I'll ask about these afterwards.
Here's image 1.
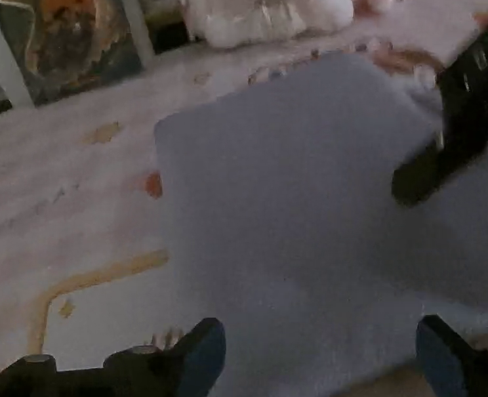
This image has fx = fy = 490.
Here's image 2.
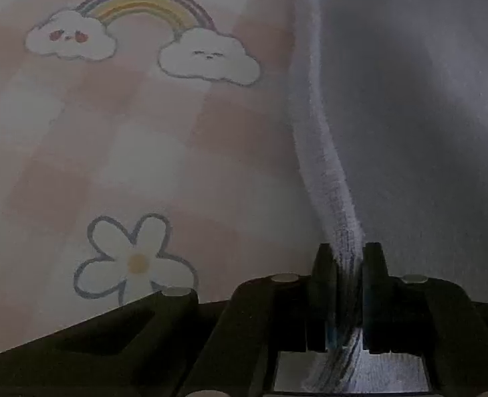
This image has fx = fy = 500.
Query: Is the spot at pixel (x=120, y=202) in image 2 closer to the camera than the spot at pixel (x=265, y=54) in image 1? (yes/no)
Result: Yes.
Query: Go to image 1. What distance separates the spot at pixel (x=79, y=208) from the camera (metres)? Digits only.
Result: 0.377
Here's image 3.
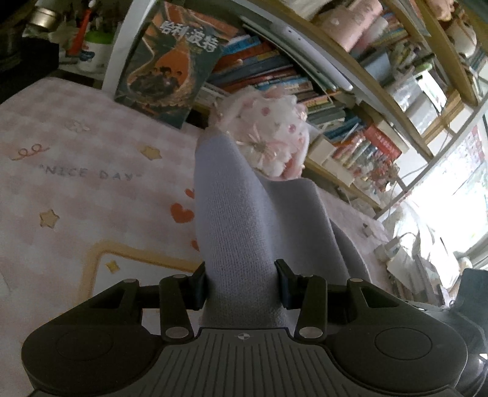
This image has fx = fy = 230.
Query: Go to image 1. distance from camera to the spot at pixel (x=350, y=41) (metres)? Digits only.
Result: 0.455
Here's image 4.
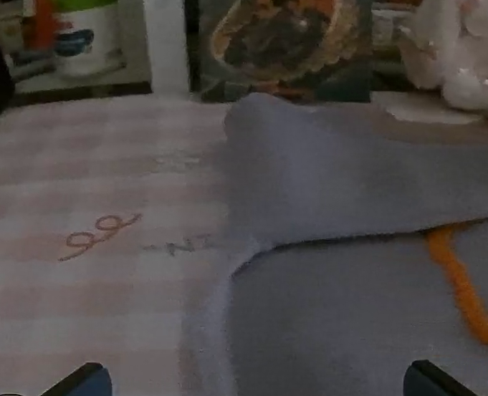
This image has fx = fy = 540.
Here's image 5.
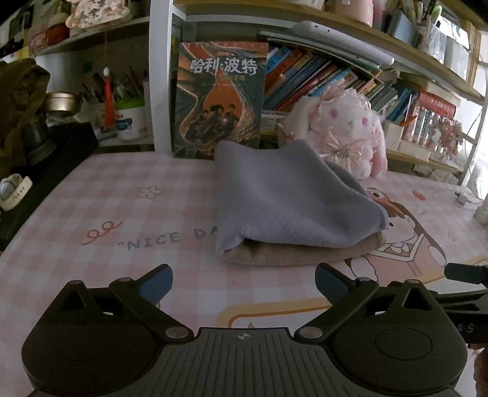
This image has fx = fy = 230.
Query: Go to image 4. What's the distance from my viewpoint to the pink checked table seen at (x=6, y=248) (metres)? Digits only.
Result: 0.322
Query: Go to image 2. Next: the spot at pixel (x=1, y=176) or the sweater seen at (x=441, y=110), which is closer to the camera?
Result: spot at pixel (x=1, y=176)
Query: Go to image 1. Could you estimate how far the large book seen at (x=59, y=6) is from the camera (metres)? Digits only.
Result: 0.496
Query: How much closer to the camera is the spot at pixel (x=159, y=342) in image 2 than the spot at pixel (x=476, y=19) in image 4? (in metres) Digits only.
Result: 0.373
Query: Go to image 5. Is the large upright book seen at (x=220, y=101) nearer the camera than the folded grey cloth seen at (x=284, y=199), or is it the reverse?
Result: folded grey cloth
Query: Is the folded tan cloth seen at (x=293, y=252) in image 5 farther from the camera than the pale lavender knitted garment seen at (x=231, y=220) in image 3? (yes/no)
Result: Yes.
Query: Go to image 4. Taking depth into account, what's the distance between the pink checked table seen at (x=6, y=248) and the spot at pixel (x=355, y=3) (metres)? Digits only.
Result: 0.358
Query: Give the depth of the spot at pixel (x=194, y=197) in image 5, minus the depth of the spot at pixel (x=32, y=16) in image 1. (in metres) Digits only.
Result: -0.184
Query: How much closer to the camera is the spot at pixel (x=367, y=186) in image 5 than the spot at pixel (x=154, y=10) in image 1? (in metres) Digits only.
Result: 0.156
